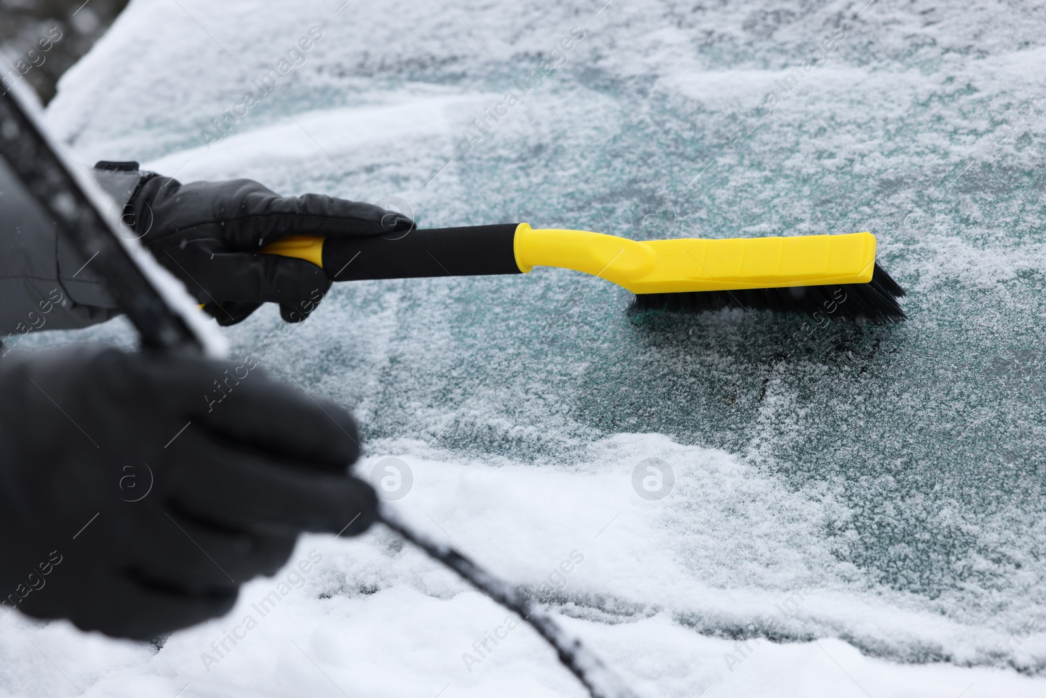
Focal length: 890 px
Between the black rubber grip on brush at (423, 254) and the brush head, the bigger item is the brush head.
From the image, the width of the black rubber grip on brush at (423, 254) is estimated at 2.8 cm.
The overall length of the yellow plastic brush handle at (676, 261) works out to 37.3 cm.
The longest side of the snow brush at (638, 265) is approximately 40.0 cm.
